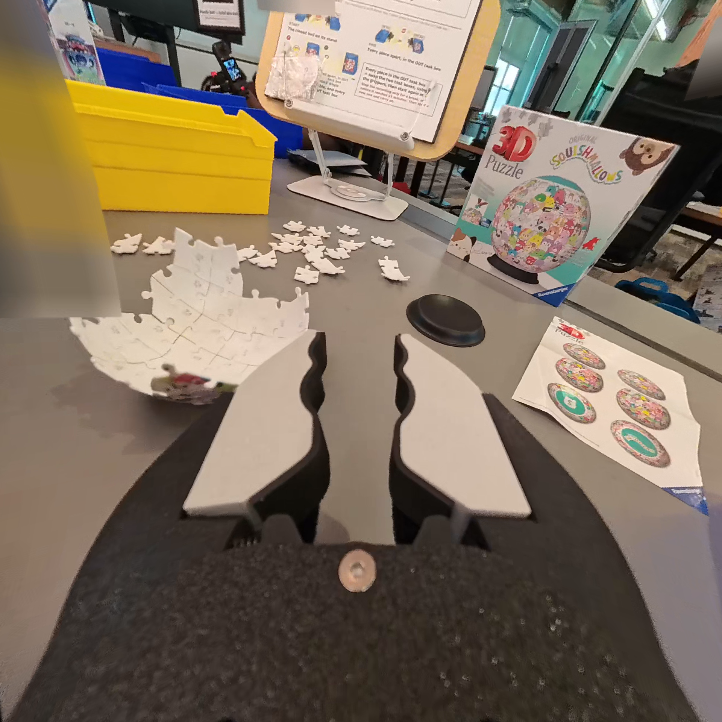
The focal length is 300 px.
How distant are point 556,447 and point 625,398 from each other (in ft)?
0.405

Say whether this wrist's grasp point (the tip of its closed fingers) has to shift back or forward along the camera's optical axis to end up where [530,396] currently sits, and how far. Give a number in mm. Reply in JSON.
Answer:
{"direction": "forward", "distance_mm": 133}

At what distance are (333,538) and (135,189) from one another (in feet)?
1.522

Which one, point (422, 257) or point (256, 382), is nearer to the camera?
point (256, 382)

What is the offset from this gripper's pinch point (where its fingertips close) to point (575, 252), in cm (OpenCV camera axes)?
(27.6, -12.9, 24.6)

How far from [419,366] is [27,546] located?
19.1 centimetres

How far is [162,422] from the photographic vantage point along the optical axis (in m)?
0.192

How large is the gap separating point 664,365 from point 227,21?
1.956 meters

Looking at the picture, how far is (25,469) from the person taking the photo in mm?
158

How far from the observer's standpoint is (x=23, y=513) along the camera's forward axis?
5.69 inches

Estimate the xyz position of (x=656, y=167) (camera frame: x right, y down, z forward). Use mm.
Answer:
(306, -201, 314)

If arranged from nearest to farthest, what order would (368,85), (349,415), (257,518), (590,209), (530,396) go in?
(257,518)
(349,415)
(530,396)
(590,209)
(368,85)

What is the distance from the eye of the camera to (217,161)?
0.395 metres

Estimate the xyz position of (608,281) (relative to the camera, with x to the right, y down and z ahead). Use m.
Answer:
(2.113, -0.675, 2.581)

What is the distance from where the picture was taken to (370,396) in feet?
0.793

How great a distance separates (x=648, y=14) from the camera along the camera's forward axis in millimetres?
4006

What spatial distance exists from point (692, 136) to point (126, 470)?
76.11 inches

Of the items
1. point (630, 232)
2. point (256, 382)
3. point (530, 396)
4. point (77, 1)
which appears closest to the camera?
point (256, 382)

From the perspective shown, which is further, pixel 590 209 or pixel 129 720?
pixel 590 209

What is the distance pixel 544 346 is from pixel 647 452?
134mm

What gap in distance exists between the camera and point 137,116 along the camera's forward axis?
47.1 centimetres

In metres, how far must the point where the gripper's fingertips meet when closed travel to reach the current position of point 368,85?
0.529

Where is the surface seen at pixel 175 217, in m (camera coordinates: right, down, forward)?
(-0.249, -0.192, 0.405)

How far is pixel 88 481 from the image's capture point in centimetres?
15.9

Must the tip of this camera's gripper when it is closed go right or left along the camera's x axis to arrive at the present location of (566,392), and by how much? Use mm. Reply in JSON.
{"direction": "right", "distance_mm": 198}

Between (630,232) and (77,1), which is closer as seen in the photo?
(77,1)

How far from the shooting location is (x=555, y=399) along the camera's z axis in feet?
0.916
